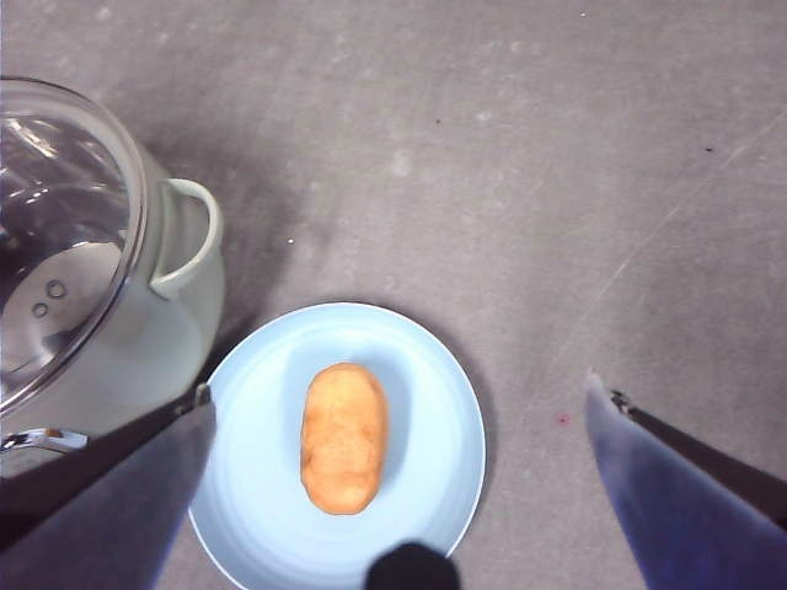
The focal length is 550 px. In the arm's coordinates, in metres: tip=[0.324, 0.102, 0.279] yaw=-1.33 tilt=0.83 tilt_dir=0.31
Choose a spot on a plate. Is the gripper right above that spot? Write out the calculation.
Plate: pixel (432, 368)
Where the gripper would land: (424, 508)
Error right in the image ~ 0.006 m
Error up in the image ~ 0.092 m
Image right, in the arm's axes = (cos(yaw), sin(yaw)) = (cos(-1.33), sin(-1.33)) = (0.238, -0.971)
Image up, in the arm's axes = (-sin(yaw), cos(yaw)) = (0.971, 0.238)
Move = error right * image right + error up * image up = 0.006 * (0.238, -0.971) + 0.092 * (0.971, 0.238) = (0.091, 0.016) m
New position = tip + move = (0.324, 0.102) + (0.091, 0.016) = (0.415, 0.118) m
Length of the move = sqrt(0.091**2 + 0.016**2) = 0.092 m
Lined up (within 0.02 m)? 0.092 >= 0.02, so no
